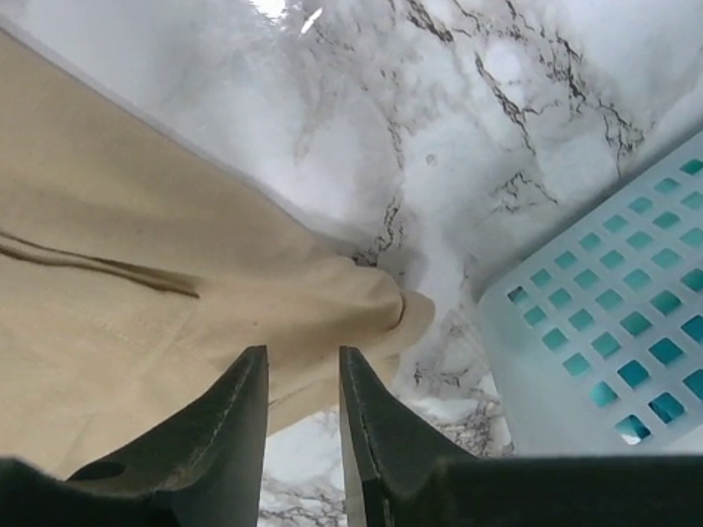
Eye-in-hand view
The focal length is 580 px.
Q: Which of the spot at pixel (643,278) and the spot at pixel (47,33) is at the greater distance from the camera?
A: The spot at pixel (643,278)
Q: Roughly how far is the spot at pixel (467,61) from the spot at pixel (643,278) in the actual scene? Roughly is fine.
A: 87 millimeters
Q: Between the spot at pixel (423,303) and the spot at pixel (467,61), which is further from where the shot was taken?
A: The spot at pixel (423,303)
